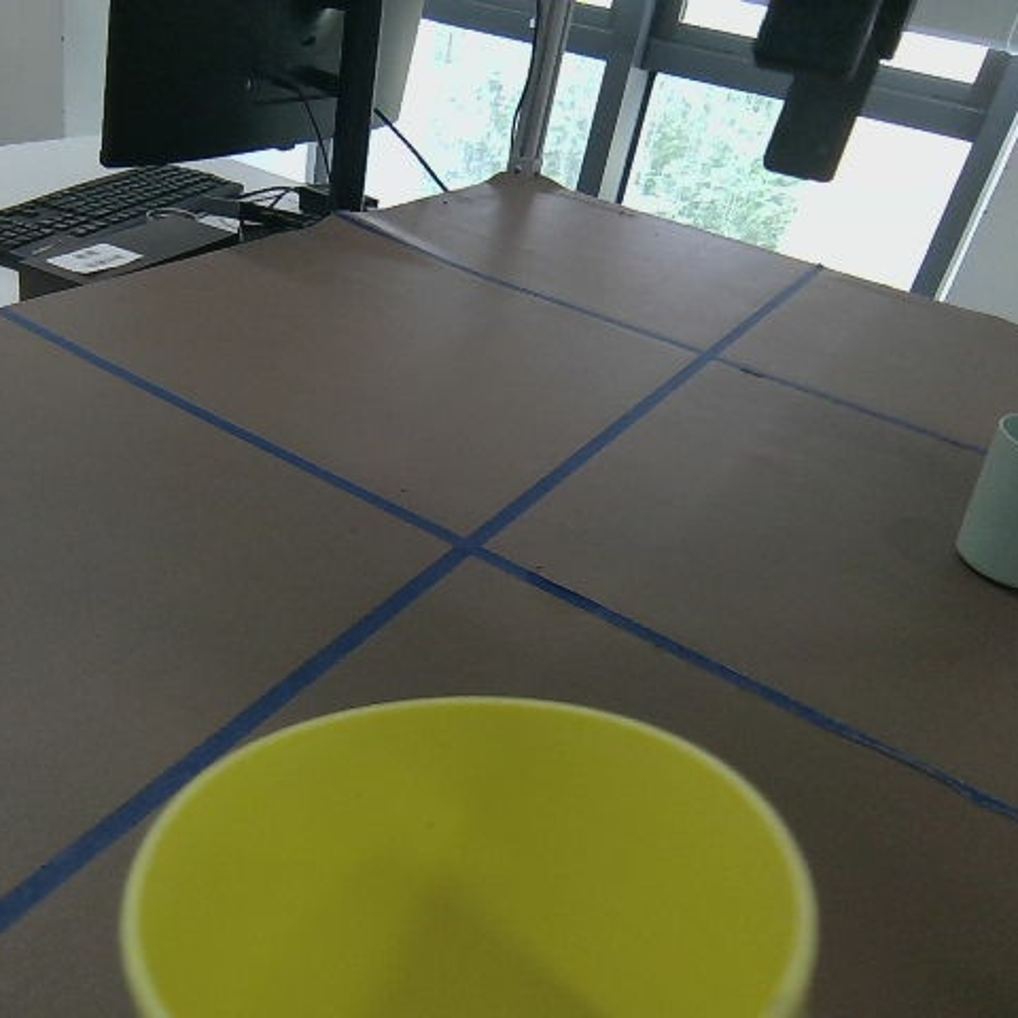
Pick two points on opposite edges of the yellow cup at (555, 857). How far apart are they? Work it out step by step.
Actual span ≈ 7.7 cm
Opposite edges: (136, 857), (800, 857)
Apparent span = 800 - 136 = 664 px
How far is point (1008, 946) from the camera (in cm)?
36.0
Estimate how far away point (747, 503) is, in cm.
61.5
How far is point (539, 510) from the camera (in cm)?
57.4
